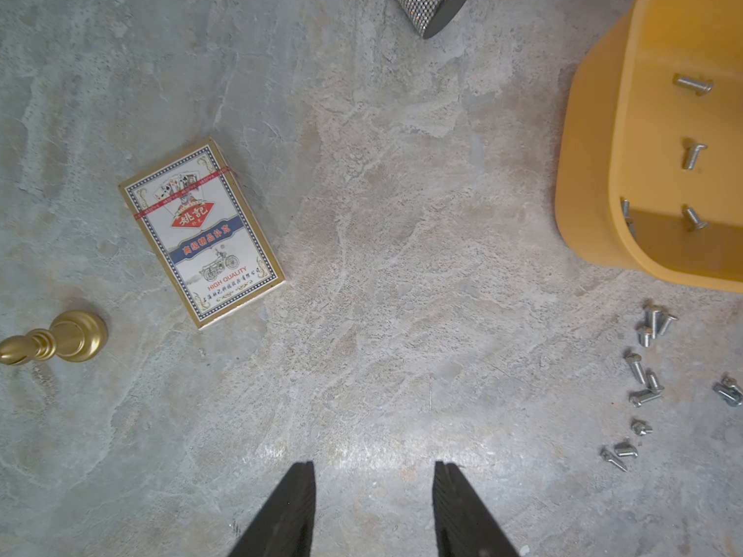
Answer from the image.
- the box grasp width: 56 millimetres
